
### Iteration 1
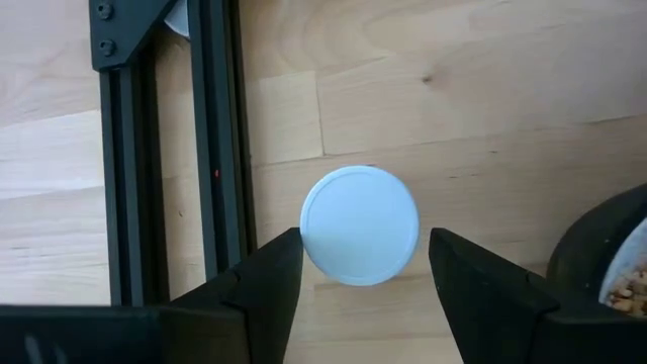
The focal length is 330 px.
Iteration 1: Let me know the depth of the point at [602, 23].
About 145 mm from the camera.


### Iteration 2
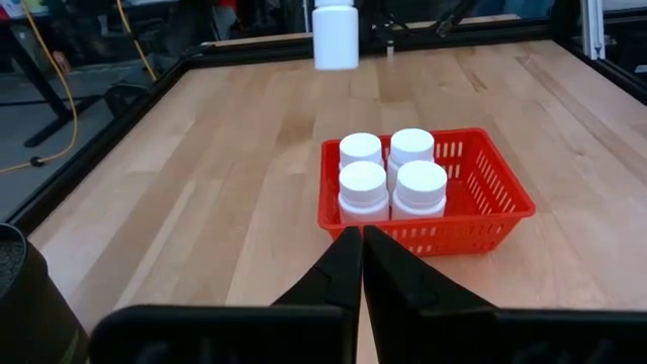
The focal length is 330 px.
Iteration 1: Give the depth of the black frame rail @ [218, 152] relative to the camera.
It's 158 mm away.


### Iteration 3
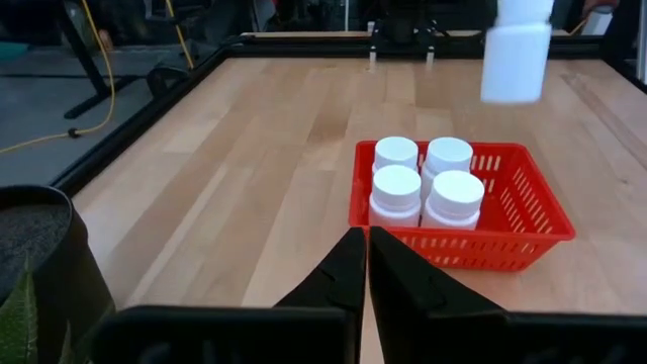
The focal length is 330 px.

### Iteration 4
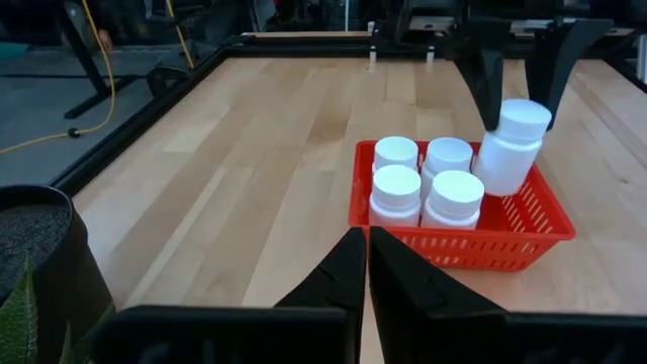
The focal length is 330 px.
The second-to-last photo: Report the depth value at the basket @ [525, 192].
Around 268 mm.

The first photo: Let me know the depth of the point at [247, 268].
I'd say 73 mm.

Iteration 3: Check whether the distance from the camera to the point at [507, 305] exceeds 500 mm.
no

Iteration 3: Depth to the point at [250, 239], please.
I'd say 293 mm.

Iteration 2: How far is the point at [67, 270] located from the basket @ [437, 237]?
Close to 317 mm.

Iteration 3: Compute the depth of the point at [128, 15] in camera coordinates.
2869 mm from the camera.

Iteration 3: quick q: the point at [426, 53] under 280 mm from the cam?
no

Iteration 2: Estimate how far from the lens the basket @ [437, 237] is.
It's roughly 236 mm from the lens.

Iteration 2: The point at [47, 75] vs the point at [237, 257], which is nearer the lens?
Looks like the point at [237, 257].

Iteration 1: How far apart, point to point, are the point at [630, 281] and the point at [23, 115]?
Estimated: 300 mm.

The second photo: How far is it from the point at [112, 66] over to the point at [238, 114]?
My estimate is 3219 mm.

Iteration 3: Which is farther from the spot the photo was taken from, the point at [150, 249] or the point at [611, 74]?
The farther one is the point at [611, 74].

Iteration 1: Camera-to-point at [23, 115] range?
Its depth is about 198 mm.

